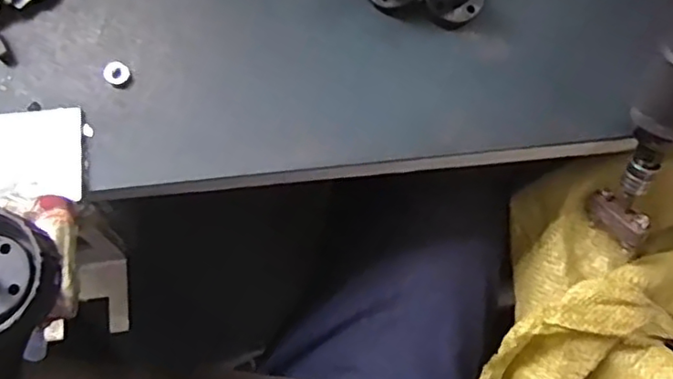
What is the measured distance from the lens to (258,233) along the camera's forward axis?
0.580 metres

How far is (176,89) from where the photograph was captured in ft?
1.264

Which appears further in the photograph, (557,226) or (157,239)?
(157,239)

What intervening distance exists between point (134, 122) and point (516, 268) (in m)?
0.321

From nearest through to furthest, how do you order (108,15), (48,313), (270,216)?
1. (48,313)
2. (108,15)
3. (270,216)

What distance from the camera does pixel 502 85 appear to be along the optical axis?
410 millimetres

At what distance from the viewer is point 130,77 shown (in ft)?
1.256

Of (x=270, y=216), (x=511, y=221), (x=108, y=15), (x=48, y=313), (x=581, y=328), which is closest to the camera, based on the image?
(x=48, y=313)

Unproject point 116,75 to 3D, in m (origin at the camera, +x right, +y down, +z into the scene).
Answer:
(-0.141, -0.073, 0.380)

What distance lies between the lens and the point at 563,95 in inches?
15.99

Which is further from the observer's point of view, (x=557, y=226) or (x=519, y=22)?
(x=557, y=226)

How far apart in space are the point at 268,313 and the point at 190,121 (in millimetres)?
280

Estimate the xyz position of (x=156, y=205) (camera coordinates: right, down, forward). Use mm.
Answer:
(-150, 13, 499)

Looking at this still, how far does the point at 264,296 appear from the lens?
60.3cm

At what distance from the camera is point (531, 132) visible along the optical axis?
40.6 cm

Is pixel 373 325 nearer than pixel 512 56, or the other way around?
pixel 512 56

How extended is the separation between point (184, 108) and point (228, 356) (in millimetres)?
303

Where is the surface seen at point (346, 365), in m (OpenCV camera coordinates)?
(0.007, 0.136, 0.480)

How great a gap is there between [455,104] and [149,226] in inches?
10.60

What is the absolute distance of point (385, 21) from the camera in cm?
41.2

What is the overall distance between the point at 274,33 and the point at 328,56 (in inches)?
1.54

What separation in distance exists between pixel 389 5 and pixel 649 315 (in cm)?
28.0

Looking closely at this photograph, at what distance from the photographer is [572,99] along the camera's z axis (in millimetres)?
405
